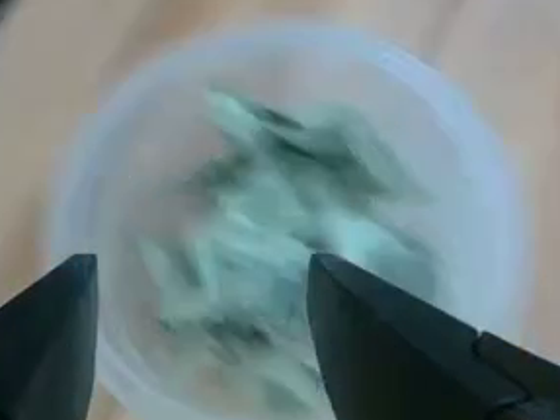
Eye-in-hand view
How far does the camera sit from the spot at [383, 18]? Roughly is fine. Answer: ~27 centimetres
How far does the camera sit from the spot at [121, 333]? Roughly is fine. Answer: ~14 centimetres
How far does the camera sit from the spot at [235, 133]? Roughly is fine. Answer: ~17 centimetres
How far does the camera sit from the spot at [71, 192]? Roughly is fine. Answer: ~15 centimetres
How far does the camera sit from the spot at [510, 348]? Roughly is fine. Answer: ~8 centimetres
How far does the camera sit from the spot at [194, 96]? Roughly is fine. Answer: ~17 centimetres
